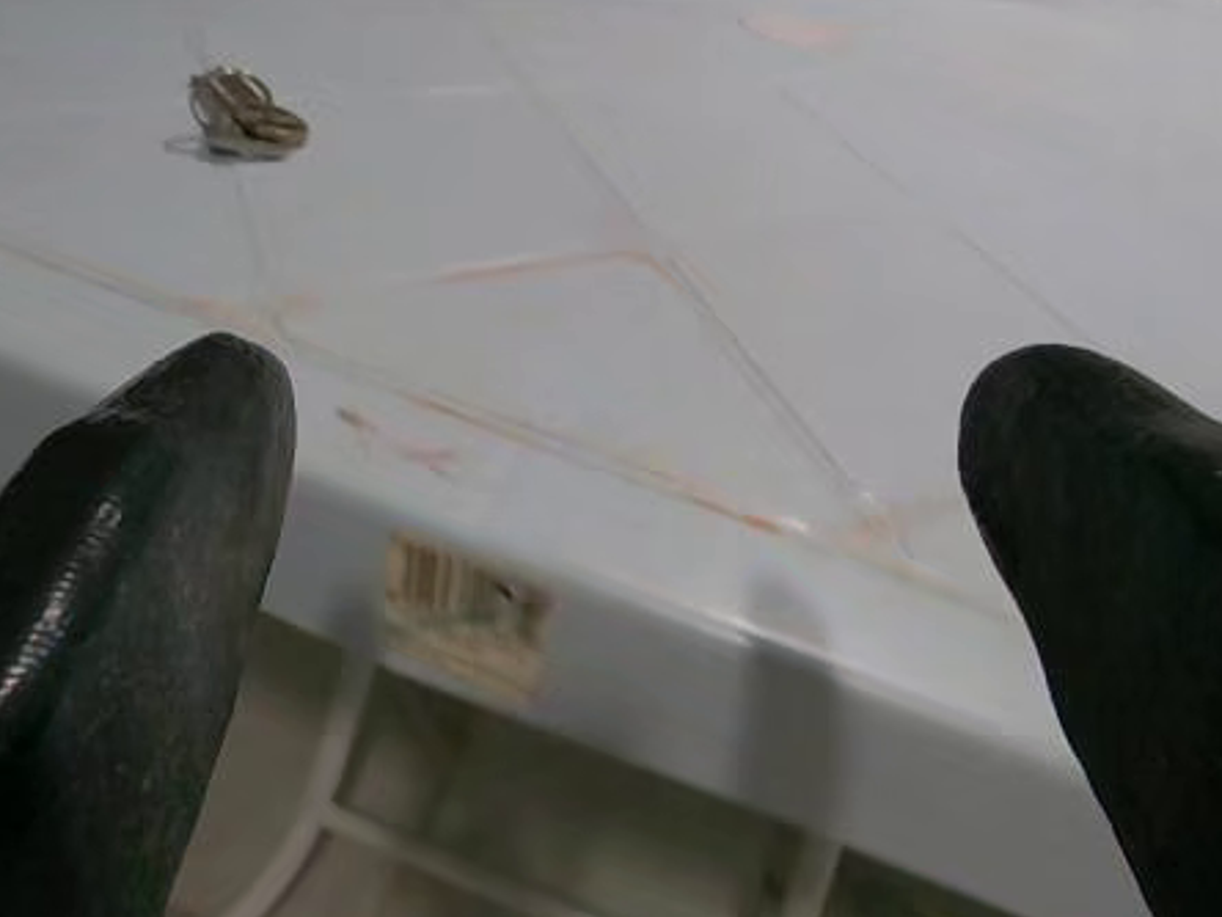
- estimated width of the keys: 0.029 m
